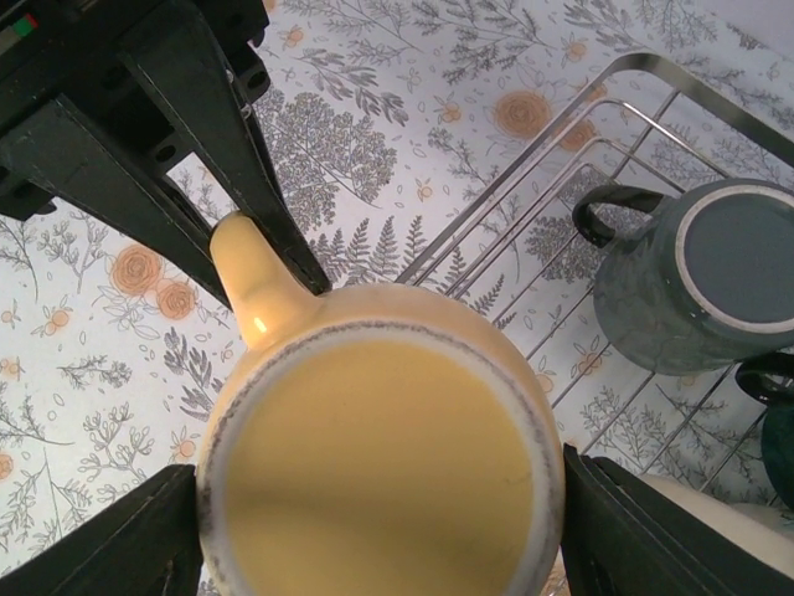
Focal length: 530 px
Treating the image as a 2D array with row 0 at the bottom, is the dark grey cup located at [717, 288] in a higher-numbered row than the yellow cup located at [381, 481]?
=> yes
If the box drawn around the dark grey cup located at [717, 288] is expanded until it covers the yellow cup located at [381, 481] too, which vertical edge of the box stays where it was, the right or left one?
=> right
Cutting the photo along a vertical line between the dark grey cup located at [717, 288] and the yellow cup located at [381, 481], which half, left or right, would the yellow cup located at [381, 481] end up in?
=> left
Sweeping your gaze down the frame from its upper edge, which would you notice first, the yellow cup located at [381, 481] or the dark grey cup located at [717, 288]?
=> the dark grey cup
Would a camera move just long enough to touch the yellow cup located at [381, 481] be too short to touch the dark grey cup located at [717, 288]?
=> yes
To make 'the dark grey cup located at [717, 288] is ___ the camera than the yellow cup located at [381, 481]' true, which would you put in the blank, closer to or farther from?
=> farther from
